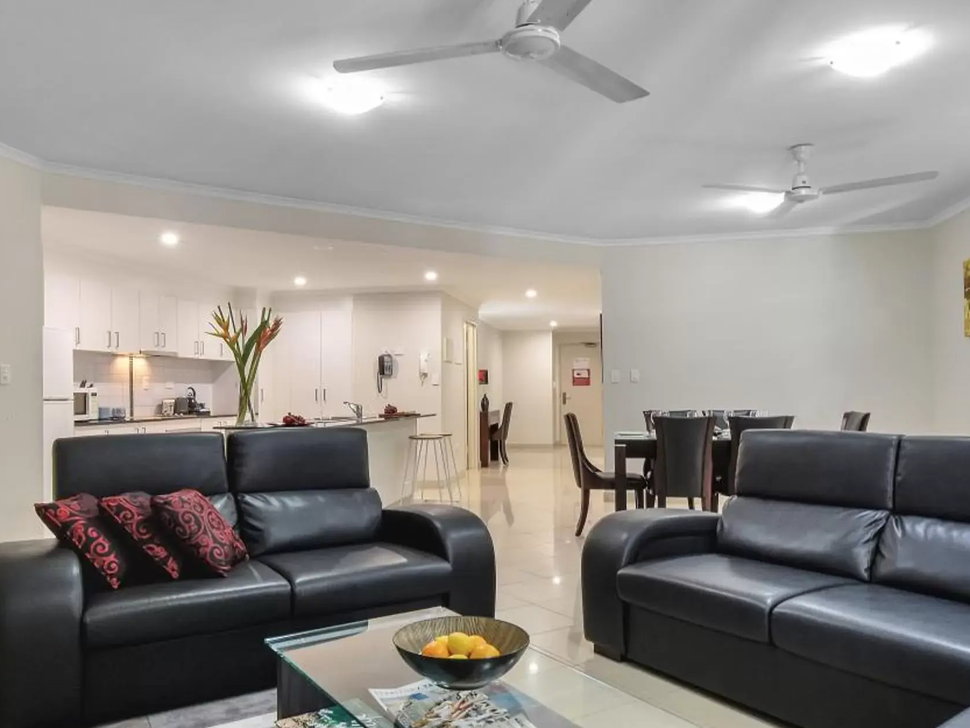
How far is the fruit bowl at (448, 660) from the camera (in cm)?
169.3
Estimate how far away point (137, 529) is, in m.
2.629
